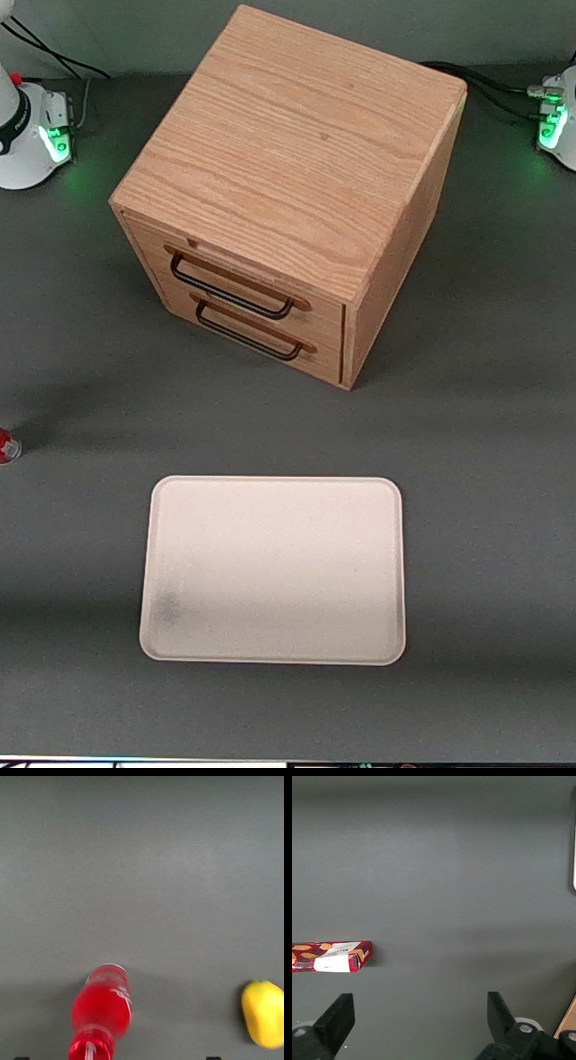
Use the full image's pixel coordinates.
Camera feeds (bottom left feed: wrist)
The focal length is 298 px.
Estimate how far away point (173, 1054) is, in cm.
37.8
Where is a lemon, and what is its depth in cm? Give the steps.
Location: (267, 1014)
Endpoints: (258, 981), (277, 1048)
Size in the image = sqrt((277 - 258)^2 + (1048 - 981)^2) = 70 px
Actual size: about 7.8 cm
Distance = focal length * actual size / size in the image = 298 * 7.8 / 70 = 33.2 cm
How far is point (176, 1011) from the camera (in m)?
0.370
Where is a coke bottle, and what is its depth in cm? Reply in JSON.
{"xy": [101, 1017], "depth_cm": 21.6}
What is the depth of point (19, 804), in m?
0.330
